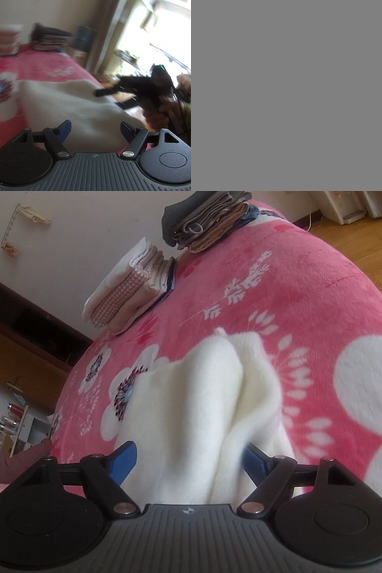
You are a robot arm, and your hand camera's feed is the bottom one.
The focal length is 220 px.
> the pink flowered bedspread near (308, 287) vs the point at (351, 338), which is further away
It would be the pink flowered bedspread near (308, 287).
> the point at (366, 360) vs the point at (167, 229), which is further away
It would be the point at (167, 229).
> the point at (118, 386) vs the point at (199, 539), which is further away
It would be the point at (118, 386).
> the point at (67, 476) vs the point at (239, 248), which is further away
It would be the point at (239, 248).
